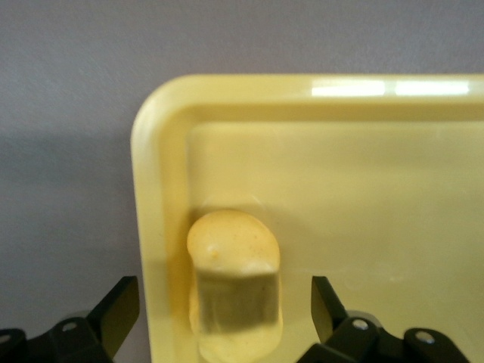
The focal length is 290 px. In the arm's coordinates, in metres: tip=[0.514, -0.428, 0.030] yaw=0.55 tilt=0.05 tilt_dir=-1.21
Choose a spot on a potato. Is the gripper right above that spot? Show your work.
Potato: pixel (231, 249)
Where the gripper would land: (226, 293)
Gap right in the image ≈ 0.004 m
Gap up in the image ≈ 0.027 m
Image right, in the arm's axes = (cos(yaw), sin(yaw)) = (cos(0.55), sin(0.55)) = (0.853, 0.523)
Image up, in the arm's axes = (-sin(yaw), cos(yaw)) = (-0.523, 0.853)
Move = gap right × image right + gap up × image up = 0.004 × (0.853, 0.523) + 0.027 × (-0.523, 0.853) = (-0.011, 0.025) m
Goal = tip + move = (0.514, -0.428) + (-0.011, 0.025) = (0.503, -0.403) m
Length of the move = √((-0.011)² + 0.025²) = 0.027 m
Lined up (within 0.02 m)? 0.027 ≥ 0.02, so no
